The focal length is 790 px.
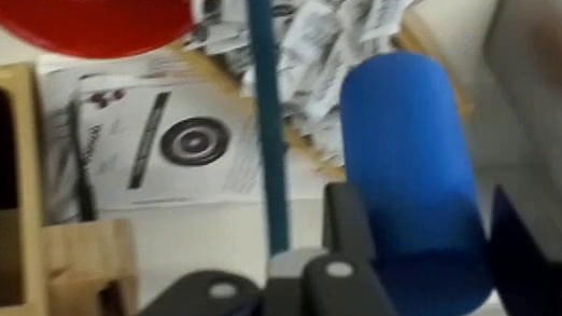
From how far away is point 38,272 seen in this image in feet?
1.112

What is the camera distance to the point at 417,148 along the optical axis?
171 millimetres

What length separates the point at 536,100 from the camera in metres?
0.440

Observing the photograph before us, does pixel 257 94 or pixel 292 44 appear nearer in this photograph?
pixel 257 94

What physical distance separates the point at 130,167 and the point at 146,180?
0.061ft

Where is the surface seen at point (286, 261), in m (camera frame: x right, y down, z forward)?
(0.001, 0.018, 0.140)

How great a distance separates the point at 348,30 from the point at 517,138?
0.835 ft

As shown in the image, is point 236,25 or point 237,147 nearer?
point 236,25

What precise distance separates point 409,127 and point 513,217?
34 mm

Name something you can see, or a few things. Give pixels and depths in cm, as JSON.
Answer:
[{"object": "blue block", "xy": [405, 128], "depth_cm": 17.5}, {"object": "broken mug", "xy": [44, 4], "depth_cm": 27.6}]

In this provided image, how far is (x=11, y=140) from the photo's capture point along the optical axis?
427 millimetres

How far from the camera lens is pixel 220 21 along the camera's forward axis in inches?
13.42

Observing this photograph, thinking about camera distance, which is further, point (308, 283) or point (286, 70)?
point (286, 70)

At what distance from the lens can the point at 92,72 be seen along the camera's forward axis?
410 millimetres

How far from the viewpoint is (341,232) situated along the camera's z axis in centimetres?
14.2

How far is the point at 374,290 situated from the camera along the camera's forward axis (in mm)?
120

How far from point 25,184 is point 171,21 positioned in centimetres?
13.2

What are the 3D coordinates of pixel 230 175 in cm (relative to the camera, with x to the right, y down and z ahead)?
(-3.2, 1.1, 51.1)
